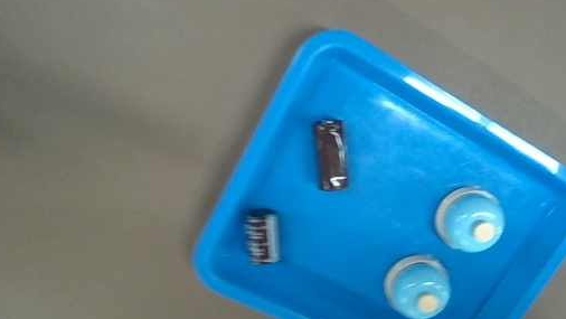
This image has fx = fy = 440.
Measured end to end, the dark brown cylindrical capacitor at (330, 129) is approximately 64 millimetres.
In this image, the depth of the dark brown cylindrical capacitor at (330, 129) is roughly 377 millimetres.
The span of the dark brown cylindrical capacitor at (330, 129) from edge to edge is 25 millimetres.
